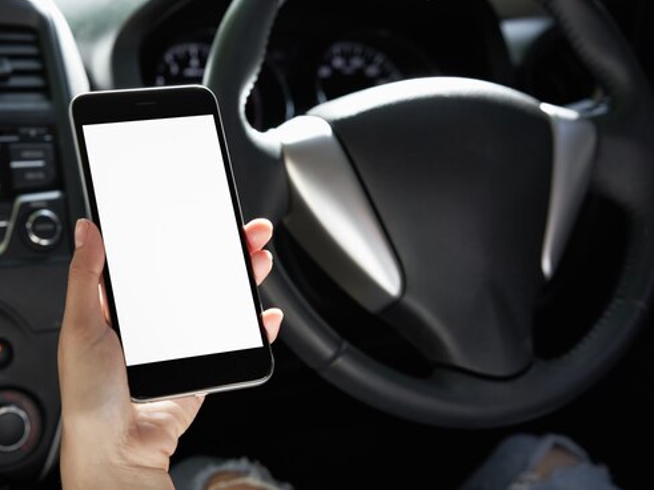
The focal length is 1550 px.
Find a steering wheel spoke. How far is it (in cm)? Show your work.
Position in the image: (337, 215)
Opposite edges: (291, 120), (381, 309)
Size in pixels = √((381 − 291)² + (309 − 120)²) = 209 px
Real size ≈ 13.4 cm
Depth = focal length × real size ÷ size in pixels = 1550 × 13.4 ÷ 209 = 99.4 cm
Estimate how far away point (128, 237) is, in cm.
88.3
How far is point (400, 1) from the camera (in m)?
1.25
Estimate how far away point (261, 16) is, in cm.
96.8
